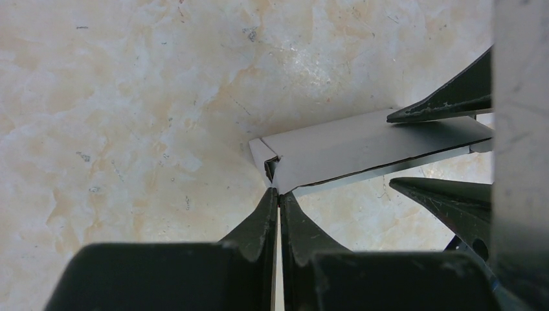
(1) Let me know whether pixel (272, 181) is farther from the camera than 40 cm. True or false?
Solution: false
